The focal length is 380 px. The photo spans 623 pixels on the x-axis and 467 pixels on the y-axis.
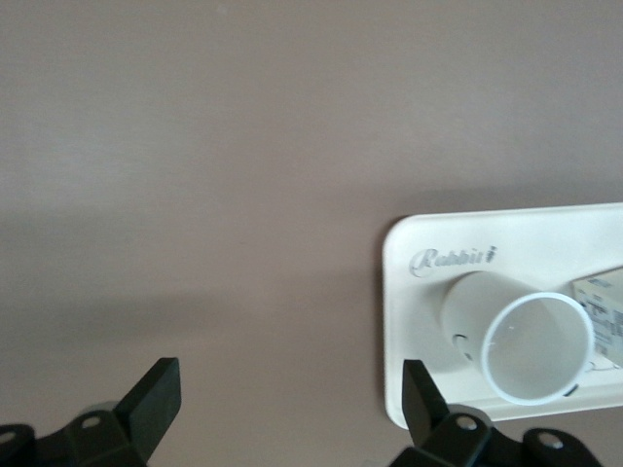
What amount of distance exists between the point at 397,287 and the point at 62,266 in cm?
30.3

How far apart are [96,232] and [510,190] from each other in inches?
15.06

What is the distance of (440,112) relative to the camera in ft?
1.126

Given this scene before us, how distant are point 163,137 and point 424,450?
310 mm

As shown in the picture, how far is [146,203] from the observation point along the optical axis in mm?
326

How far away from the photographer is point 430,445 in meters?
0.094

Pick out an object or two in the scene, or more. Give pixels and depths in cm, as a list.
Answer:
- milk (604, 313): 35.1 cm
- cup (526, 342): 35.8 cm
- tray (401, 292): 36.4 cm

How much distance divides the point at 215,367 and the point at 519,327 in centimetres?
29.9

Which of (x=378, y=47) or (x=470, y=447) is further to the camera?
(x=378, y=47)

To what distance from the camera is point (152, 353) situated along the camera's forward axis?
0.348 m

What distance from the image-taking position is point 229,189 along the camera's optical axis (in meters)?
0.333

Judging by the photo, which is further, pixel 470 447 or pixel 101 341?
pixel 101 341

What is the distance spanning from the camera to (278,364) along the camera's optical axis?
36.4cm

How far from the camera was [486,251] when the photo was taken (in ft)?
1.209

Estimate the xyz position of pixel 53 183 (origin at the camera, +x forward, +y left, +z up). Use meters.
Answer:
(0.315, 0.220, 0.046)

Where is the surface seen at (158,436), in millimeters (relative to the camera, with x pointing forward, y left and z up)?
(131, 55, -70)

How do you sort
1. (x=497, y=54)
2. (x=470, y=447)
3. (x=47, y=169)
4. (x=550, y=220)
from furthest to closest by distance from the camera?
(x=550, y=220)
(x=497, y=54)
(x=47, y=169)
(x=470, y=447)

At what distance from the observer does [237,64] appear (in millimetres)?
317
